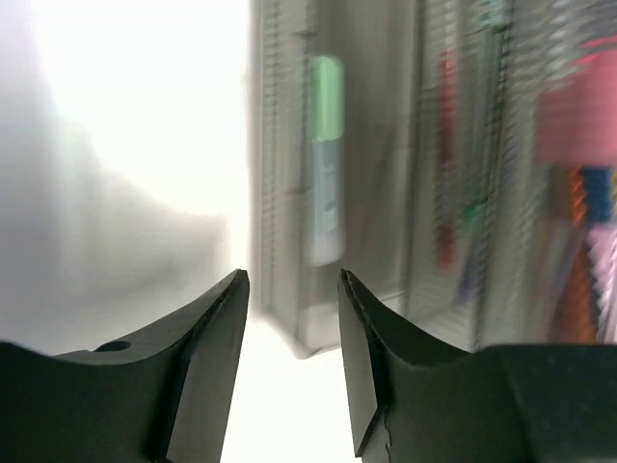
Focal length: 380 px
[request] Depth check: which is nearer the camera, the spot at pixel (33, 247) or the green-and-white marker @ (325, 154)?
[reply] Should be the spot at pixel (33, 247).
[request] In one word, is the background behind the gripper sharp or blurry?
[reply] Blurry
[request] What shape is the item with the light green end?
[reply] Long and narrow, like a stick
[request] distance camera the spot @ (445, 164)
(in cm)
[reply] Roughly 17.8 centimetres from the viewpoint.
[request] How far is the spot at pixel (487, 443) from me, looking through this camera, in cm?
[reply] The depth is 3.6 centimetres.
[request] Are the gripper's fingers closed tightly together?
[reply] No, they're apart.
[request] Determine whether the spot @ (578, 116) is positioned at a distance of less than 5.5 centimetres from the camera. True or false?
[reply] false
